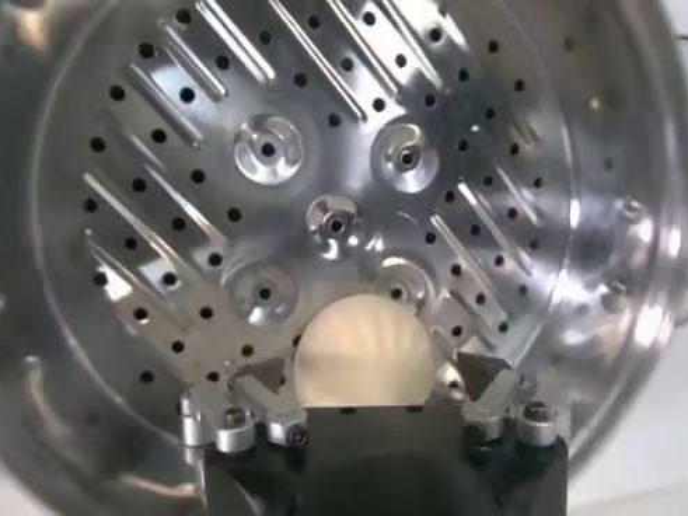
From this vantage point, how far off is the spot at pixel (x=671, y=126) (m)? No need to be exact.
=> 0.20 metres.
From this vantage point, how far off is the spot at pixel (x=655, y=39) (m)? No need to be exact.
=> 0.19 metres.
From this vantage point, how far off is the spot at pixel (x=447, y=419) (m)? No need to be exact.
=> 0.15 metres.
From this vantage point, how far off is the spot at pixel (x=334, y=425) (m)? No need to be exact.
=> 0.15 metres.
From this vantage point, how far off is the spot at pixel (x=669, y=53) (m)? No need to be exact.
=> 0.19 metres.
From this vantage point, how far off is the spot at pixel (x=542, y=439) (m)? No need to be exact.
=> 0.14 metres.
